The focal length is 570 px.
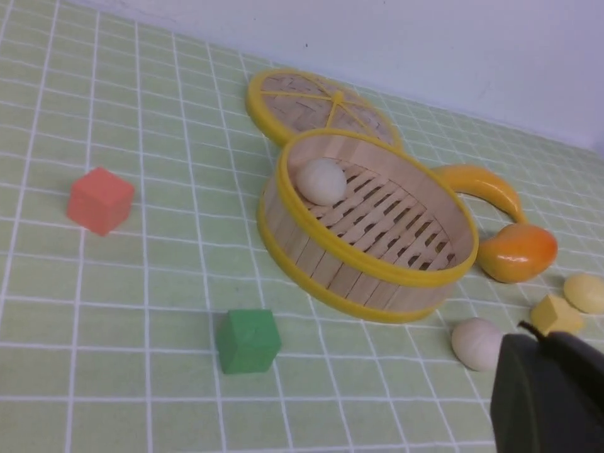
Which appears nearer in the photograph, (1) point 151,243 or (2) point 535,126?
(1) point 151,243

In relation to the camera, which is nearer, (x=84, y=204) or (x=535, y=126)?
(x=84, y=204)

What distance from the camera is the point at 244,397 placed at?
412 mm

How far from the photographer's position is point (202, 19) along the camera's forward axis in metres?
0.796

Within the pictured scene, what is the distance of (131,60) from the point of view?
2.278 ft

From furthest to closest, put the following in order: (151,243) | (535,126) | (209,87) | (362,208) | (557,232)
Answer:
(535,126) > (557,232) > (209,87) > (362,208) > (151,243)

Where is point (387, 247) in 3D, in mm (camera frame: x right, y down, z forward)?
(88, 22, 581)

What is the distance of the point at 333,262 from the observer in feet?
1.612

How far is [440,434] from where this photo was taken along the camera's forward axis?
0.459 metres

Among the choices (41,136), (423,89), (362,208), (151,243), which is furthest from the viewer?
(423,89)

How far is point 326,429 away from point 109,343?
0.168 metres

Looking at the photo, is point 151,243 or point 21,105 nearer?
point 151,243

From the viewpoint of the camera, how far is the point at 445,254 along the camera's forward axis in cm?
58.9

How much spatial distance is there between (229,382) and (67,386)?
0.359ft

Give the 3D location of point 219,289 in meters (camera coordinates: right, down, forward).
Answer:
(-0.070, 0.053, 0.479)

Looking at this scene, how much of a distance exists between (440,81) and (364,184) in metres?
0.404

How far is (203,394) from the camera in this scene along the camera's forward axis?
401mm

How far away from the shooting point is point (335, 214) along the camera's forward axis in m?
0.580

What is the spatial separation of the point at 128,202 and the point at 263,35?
17.55 inches

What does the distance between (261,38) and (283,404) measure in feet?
1.907

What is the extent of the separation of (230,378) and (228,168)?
0.260 metres

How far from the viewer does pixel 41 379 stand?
364mm

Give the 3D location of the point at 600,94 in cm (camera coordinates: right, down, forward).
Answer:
(56.3, -24.9, 106.7)
